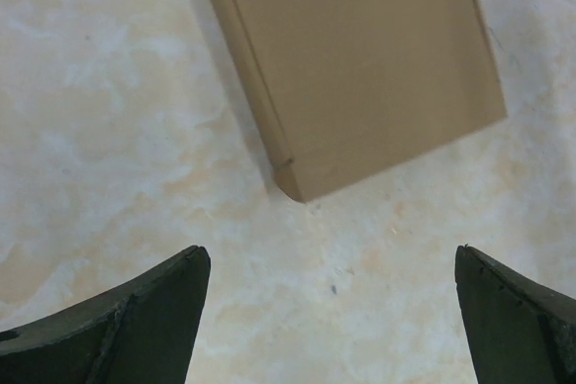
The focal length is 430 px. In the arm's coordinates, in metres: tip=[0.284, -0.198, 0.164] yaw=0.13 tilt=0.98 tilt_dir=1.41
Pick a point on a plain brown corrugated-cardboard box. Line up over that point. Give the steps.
Plain brown corrugated-cardboard box: pixel (356, 39)
Going straight down, the gripper lands at: (238, 240)
Gap right in the picture: about 0.071 m
Gap up in the picture: about 0.139 m
Picture right, in the arm's axes = (cos(yaw), sin(yaw)) = (cos(0.13), sin(0.13)) = (0.992, 0.130)
Picture up, in the arm's axes = (-sin(yaw), cos(yaw)) = (-0.130, 0.992)
Move = gap right * picture right + gap up * picture up = 0.071 * (0.992, 0.130) + 0.139 * (-0.130, 0.992) = (0.052, 0.147) m
Target = tip + move = (0.284, -0.198) + (0.052, 0.147) = (0.336, -0.051) m
Distance to move = sqrt(0.052^2 + 0.147^2) = 0.156 m
Lined up before moving (within 0.02 m)? 0.156 >= 0.02, so no
